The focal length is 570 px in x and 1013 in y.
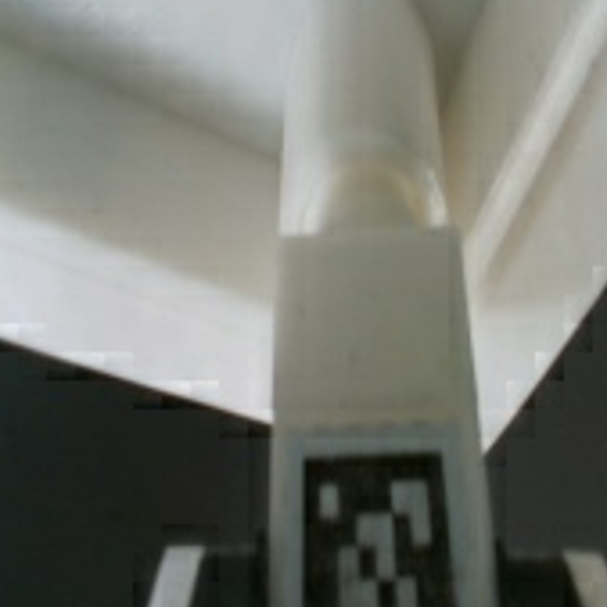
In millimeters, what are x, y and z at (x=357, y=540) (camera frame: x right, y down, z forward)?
(7, 17, 72)

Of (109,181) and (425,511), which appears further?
(109,181)

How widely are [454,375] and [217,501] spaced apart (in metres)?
0.163

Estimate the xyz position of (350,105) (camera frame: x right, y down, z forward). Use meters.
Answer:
(0.008, -0.020, 0.099)

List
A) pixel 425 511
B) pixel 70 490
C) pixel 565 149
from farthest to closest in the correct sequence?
pixel 70 490
pixel 565 149
pixel 425 511

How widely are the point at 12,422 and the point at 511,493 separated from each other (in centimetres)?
18.1

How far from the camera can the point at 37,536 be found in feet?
0.804

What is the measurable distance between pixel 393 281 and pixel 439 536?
0.021m

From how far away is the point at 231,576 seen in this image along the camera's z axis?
7.8cm

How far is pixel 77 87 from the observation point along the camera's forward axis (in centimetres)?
12.6

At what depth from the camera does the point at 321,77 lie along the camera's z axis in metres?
0.109

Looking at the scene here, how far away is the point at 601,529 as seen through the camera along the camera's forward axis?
0.745 ft

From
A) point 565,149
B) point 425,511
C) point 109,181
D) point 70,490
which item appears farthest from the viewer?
point 70,490

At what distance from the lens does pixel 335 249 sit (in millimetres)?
81

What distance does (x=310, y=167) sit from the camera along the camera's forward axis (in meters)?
0.101

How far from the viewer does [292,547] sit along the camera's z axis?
0.239 ft

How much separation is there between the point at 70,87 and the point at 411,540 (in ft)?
0.307

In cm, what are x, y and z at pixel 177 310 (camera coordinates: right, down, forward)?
(-2.7, 0.1, 12.4)

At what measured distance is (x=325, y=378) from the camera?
0.077 m

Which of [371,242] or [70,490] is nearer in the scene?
[371,242]

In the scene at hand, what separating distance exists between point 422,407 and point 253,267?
2.28 inches

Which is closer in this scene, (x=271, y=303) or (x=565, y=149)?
(x=565, y=149)

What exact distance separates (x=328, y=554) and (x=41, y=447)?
169 millimetres
